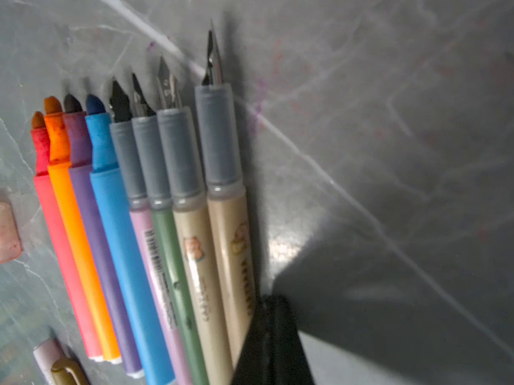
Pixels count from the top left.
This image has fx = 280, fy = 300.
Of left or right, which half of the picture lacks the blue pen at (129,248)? right
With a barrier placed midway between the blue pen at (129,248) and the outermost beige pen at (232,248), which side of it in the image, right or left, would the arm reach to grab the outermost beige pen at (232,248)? right
